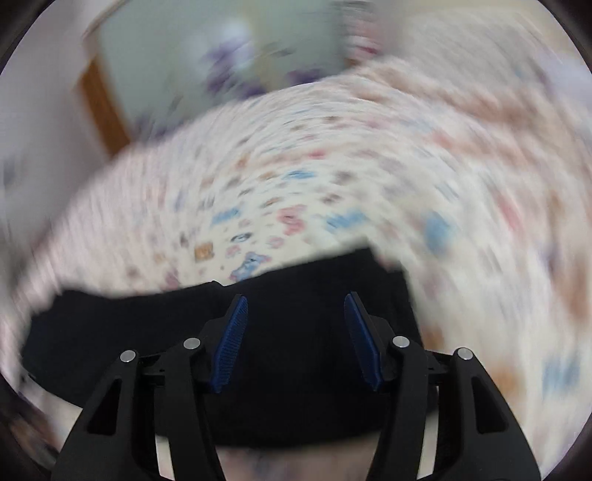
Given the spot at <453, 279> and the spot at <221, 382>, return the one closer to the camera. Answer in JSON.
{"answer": "spot at <221, 382>"}

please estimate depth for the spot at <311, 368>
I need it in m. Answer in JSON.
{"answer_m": 0.149}

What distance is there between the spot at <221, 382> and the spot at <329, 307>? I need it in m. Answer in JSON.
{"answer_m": 0.124}

